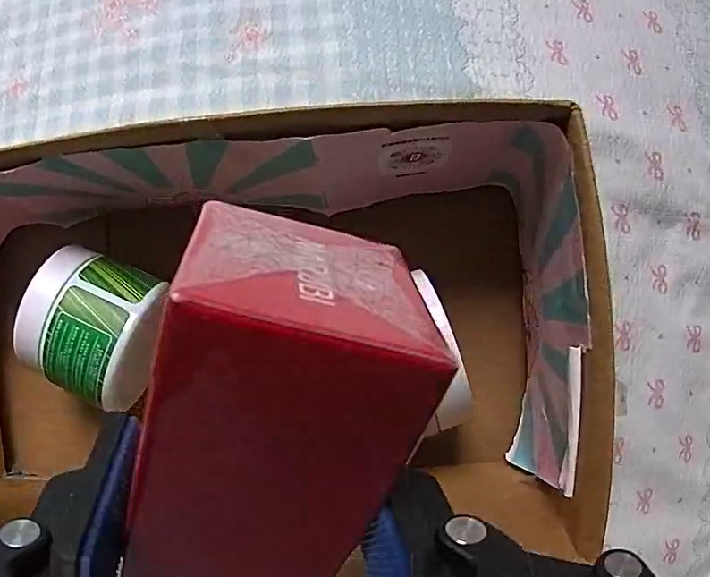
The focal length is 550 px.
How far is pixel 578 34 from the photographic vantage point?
281 millimetres

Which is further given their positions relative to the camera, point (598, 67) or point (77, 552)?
point (598, 67)

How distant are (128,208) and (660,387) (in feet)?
0.97

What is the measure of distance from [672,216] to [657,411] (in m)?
0.10

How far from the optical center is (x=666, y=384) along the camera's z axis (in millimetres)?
261

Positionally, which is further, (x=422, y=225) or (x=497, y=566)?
(x=422, y=225)

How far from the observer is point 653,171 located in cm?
26.8

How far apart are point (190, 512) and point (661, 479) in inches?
10.18

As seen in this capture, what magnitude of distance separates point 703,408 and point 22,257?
0.39 meters

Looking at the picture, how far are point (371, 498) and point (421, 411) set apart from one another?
25 millimetres

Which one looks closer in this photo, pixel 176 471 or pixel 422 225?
pixel 176 471

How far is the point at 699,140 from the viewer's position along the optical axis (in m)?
0.26

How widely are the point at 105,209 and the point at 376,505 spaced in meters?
0.21

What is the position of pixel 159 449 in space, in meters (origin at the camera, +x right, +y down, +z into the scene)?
(-0.039, 0.033, 0.104)

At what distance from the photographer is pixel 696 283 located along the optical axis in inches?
10.26

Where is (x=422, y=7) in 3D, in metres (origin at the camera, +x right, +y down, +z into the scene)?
(0.047, -0.165, 0.300)

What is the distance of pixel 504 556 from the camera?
0.328 ft

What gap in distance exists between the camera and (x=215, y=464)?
0.11m

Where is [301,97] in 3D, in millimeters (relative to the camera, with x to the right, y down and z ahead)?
(-27, -107, 295)

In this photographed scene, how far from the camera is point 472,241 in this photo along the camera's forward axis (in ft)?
0.90

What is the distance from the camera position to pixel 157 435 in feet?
0.34
